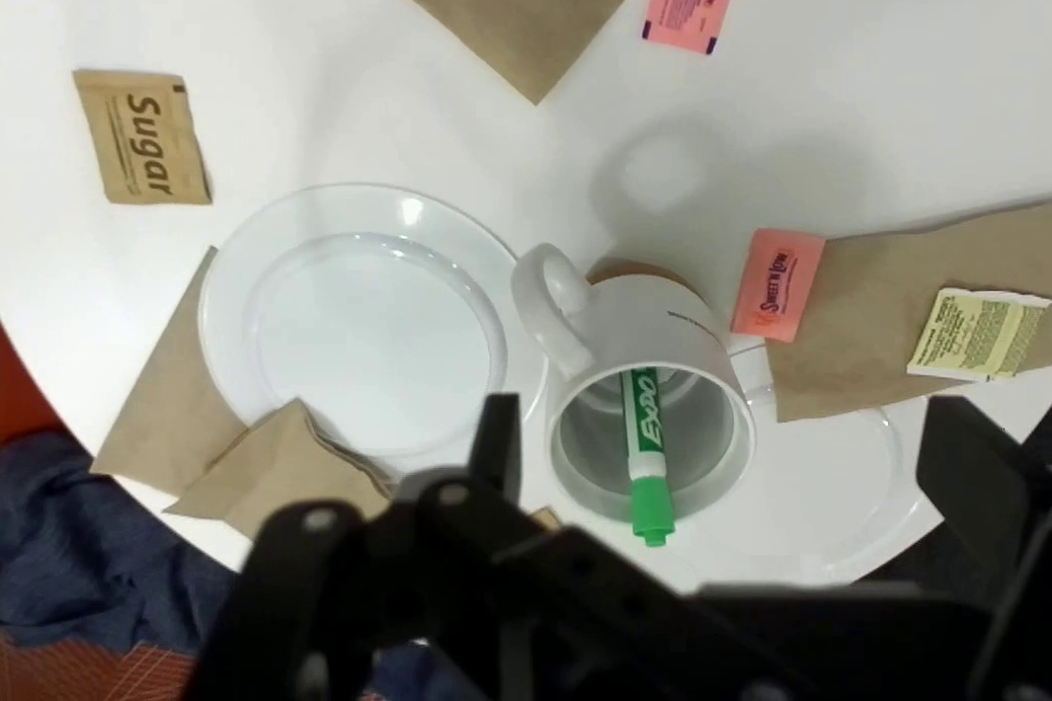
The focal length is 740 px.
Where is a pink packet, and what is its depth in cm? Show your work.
Pixel: (787, 251)
Opposite edges: (764, 337), (790, 232)
Size in pixels = √((790 − 764)² + (337 − 232)²) = 108 px
Real size ≈ 5.9 cm
Distance = focal length × real size / size in pixels = 740 × 5.9 / 108 = 40.4 cm
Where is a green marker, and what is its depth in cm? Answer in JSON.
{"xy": [647, 466], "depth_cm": 32.6}
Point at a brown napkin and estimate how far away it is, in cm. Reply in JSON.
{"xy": [1002, 251], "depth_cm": 39.2}
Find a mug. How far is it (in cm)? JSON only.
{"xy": [620, 324], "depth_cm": 31.7}
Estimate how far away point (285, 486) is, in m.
0.44
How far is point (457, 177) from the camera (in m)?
0.36
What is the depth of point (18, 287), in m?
0.38
